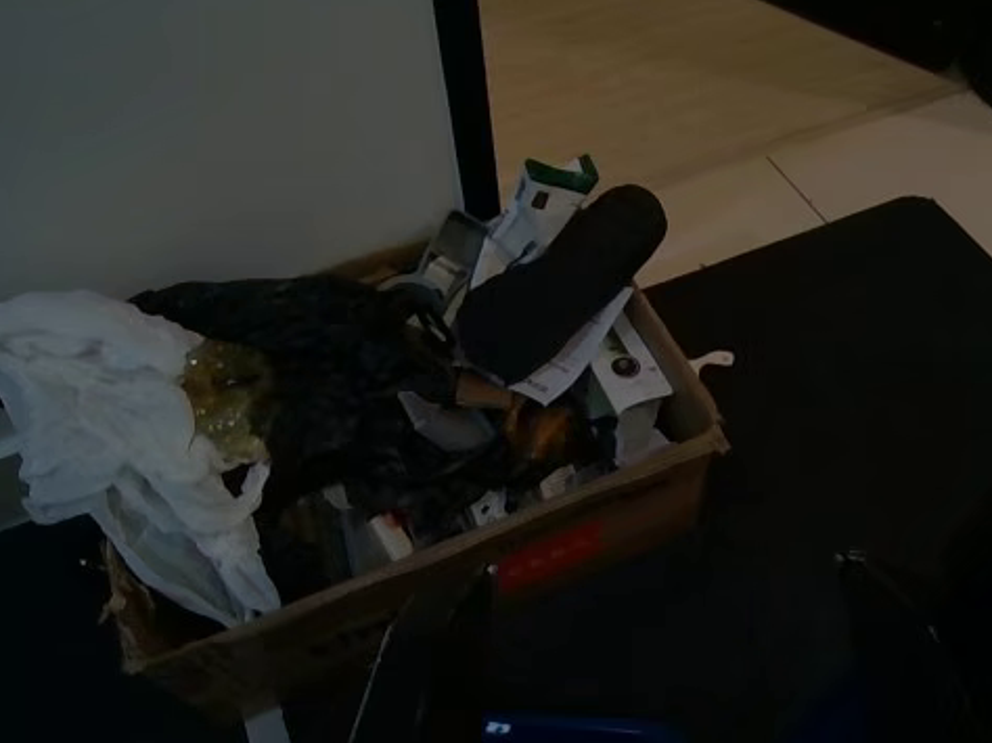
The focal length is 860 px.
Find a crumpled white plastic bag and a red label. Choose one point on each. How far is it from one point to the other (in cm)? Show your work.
Crumpled white plastic bag: at (105, 432), depth ≈ 54.5 cm
Red label: at (555, 553), depth ≈ 66.8 cm
Offset across the image ≈ 29.7 cm
Depth offset = 66.8 - 54.5 = 12.3 cm
Distance = sqrt(offset across the image^2 + depth offset^2) = sqrt(29.7^2 + 12.3^2) = 32.1 cm
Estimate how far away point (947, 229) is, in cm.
103.5
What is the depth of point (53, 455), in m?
0.538
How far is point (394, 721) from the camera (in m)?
0.076
